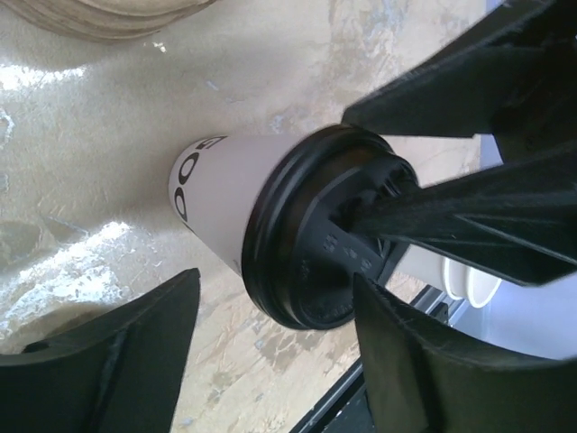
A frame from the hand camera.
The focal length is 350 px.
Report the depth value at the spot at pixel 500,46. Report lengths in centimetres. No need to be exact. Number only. 13
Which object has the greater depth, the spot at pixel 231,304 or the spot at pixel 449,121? spot at pixel 231,304
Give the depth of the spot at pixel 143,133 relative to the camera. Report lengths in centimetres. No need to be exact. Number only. 20
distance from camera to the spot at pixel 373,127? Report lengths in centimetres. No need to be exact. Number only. 16
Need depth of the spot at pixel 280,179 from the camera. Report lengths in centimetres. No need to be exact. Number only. 13
